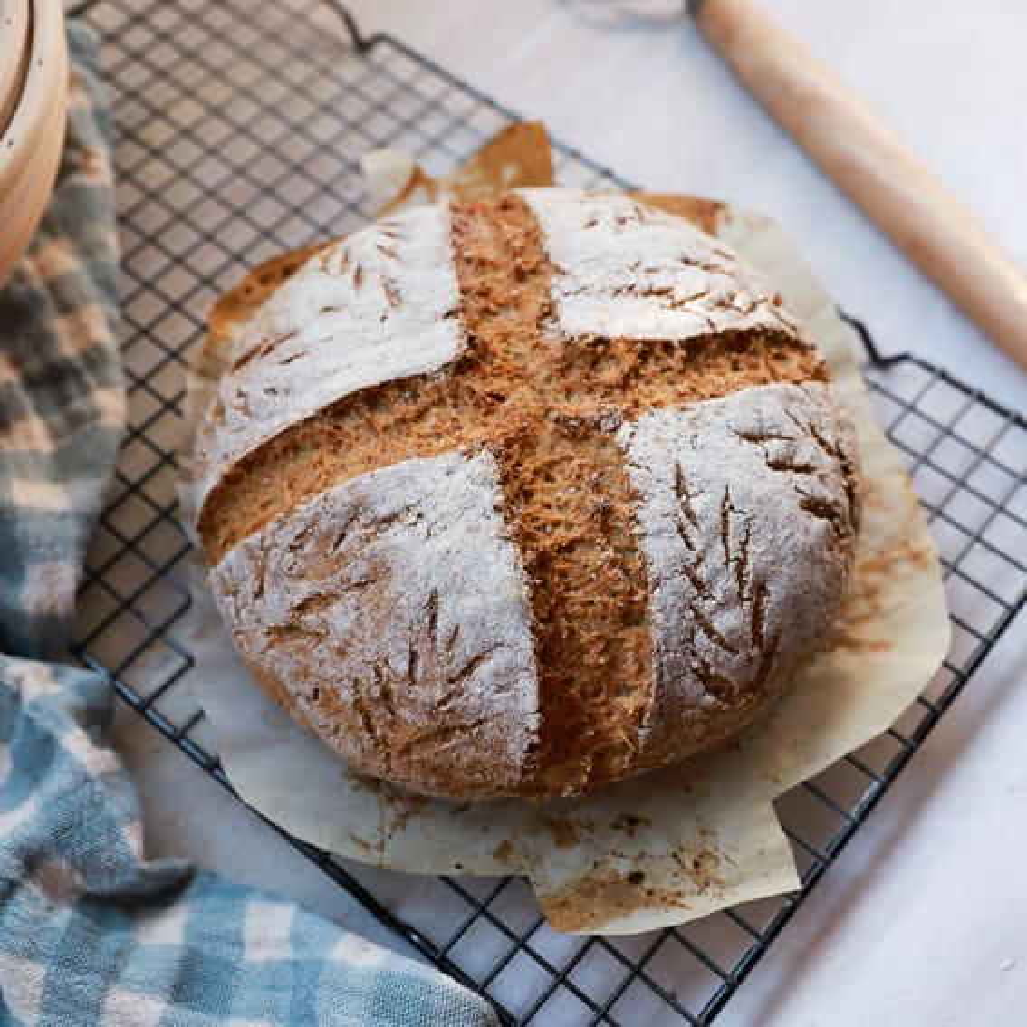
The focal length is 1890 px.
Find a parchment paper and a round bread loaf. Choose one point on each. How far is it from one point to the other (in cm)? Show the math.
Parchment paper: pixel (649, 814), depth ≈ 57.5 cm
Round bread loaf: pixel (527, 495), depth ≈ 54.8 cm
Gap across the image ≈ 10.4 cm
Depth gap = 57.5 - 54.8 = 2.7 cm
Distance = √(gap across the image² + depth gap²) = √(10.4² + 2.7²) = 10.7 cm
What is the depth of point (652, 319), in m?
0.570
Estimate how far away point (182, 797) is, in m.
0.599
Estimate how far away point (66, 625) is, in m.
0.606
